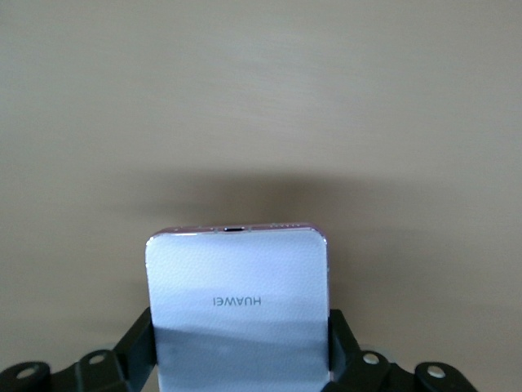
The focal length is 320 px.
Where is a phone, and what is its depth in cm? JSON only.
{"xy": [238, 293], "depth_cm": 12.6}
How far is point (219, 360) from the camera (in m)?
0.130
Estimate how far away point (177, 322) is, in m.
0.128
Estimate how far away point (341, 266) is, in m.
0.196
